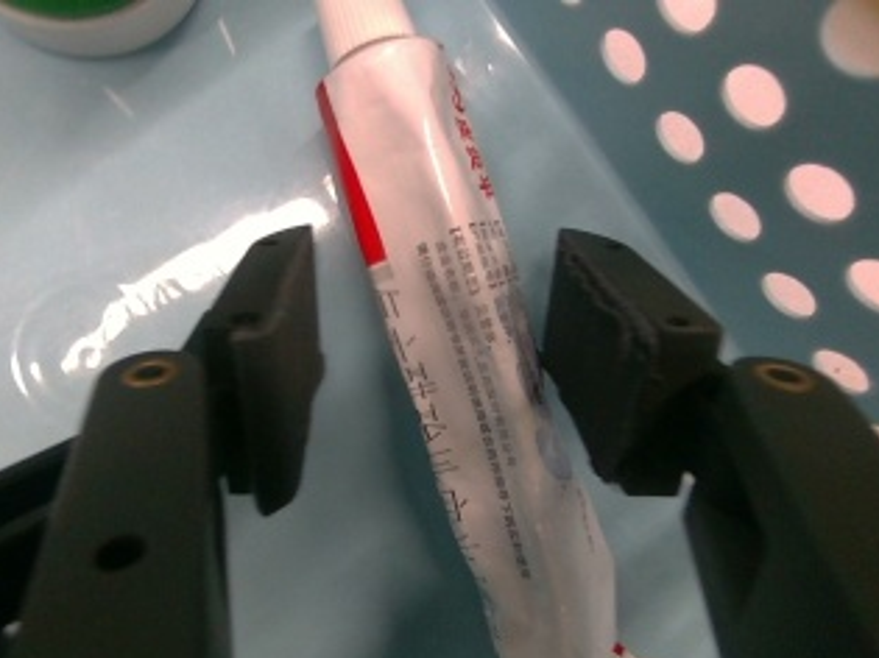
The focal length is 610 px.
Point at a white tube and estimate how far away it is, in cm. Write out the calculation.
Position in the image: (459, 363)
Edges: (399, 364), (526, 321)
Size in pixels = sqrt((526 - 399)^2 + (364 - 321)^2) = 134 px
Actual size: about 2.0 cm
Distance from the camera = focal length * actual size / size in pixels = 610 * 2.0 / 134 = 9.1 cm
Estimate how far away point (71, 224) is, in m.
0.104
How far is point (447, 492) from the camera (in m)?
0.094
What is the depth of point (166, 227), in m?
0.105
